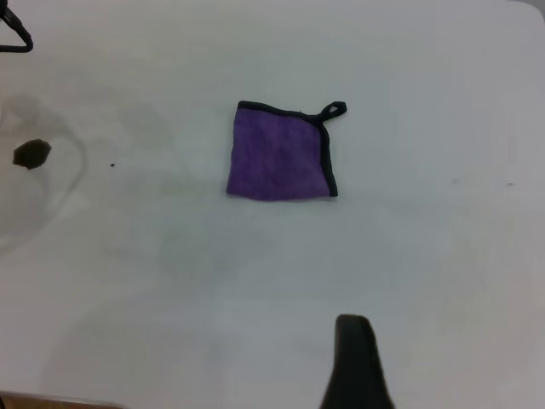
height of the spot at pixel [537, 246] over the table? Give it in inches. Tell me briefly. It's 0.0 inches up.
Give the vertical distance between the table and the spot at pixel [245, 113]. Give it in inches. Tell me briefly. It's 0.6 inches up.
